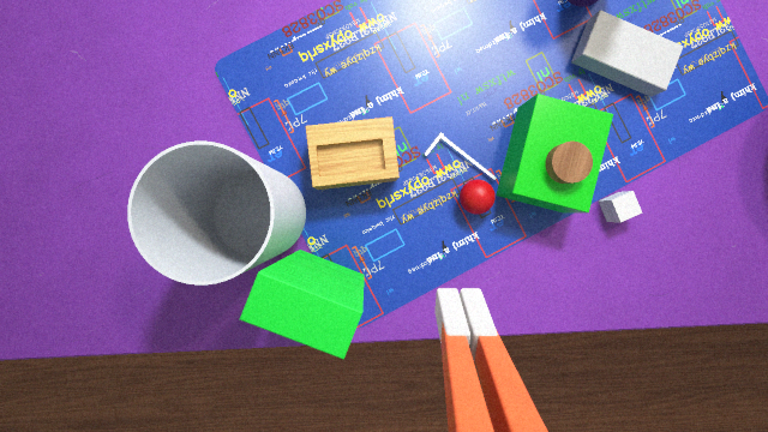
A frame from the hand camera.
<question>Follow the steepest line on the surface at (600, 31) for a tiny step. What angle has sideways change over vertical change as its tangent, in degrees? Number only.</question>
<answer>89</answer>
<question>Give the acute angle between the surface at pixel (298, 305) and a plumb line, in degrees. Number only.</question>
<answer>90</answer>
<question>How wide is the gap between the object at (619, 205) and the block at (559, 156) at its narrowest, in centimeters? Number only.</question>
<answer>3.2</answer>
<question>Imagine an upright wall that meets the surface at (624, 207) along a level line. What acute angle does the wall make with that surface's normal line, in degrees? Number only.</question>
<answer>0</answer>
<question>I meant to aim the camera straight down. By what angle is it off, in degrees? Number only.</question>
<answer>2</answer>
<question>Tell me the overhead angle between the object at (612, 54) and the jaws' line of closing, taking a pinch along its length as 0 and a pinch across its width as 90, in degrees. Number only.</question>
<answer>21</answer>
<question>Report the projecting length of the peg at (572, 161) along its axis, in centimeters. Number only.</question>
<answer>1.3</answer>
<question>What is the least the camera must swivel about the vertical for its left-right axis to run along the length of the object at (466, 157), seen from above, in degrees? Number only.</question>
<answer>38</answer>
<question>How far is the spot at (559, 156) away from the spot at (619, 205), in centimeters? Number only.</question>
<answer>9.4</answer>
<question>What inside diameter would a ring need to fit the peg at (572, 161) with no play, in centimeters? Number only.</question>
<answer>3.5</answer>
